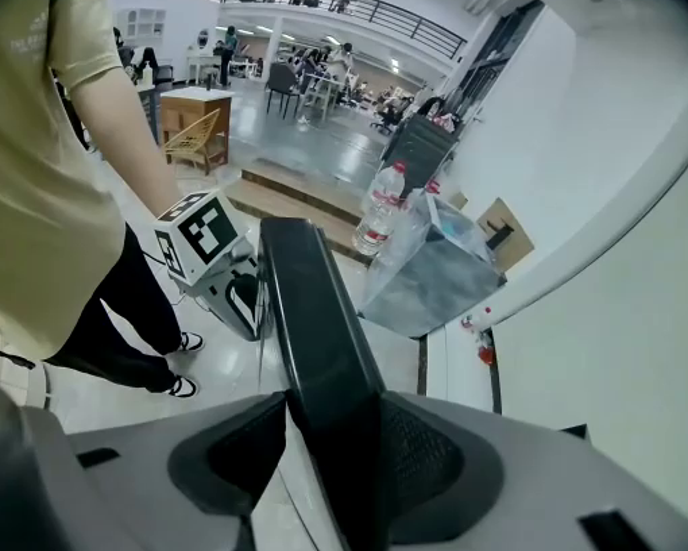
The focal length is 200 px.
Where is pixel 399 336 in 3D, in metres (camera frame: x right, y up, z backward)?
(0.434, -0.465, -1.501)

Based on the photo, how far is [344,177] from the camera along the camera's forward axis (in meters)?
2.258

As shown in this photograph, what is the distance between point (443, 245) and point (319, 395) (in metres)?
0.972

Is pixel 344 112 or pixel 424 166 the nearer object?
pixel 424 166

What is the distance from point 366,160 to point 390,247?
2.128 meters

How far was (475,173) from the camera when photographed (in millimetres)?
1747

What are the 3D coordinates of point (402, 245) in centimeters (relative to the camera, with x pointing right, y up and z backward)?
(35.1, 18.4, -121.0)

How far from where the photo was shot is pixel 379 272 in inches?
56.28

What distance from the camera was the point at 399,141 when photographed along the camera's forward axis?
1.890m

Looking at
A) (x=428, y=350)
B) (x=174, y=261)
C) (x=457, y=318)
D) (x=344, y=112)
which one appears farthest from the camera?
(x=344, y=112)

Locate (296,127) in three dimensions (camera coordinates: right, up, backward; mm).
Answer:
(-743, 2429, -2943)

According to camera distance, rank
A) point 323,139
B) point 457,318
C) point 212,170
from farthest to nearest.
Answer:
1. point 323,139
2. point 212,170
3. point 457,318

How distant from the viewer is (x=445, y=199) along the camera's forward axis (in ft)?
6.421

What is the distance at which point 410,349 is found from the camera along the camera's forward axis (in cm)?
147.1

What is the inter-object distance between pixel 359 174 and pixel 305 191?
0.977 meters

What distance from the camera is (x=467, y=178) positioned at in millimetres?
1881

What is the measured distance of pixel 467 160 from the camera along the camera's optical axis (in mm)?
2008

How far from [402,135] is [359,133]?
267.6 centimetres

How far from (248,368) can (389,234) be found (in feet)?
4.465

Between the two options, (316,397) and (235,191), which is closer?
(316,397)

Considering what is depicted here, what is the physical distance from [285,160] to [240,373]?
6.993ft

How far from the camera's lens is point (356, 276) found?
171.9 centimetres
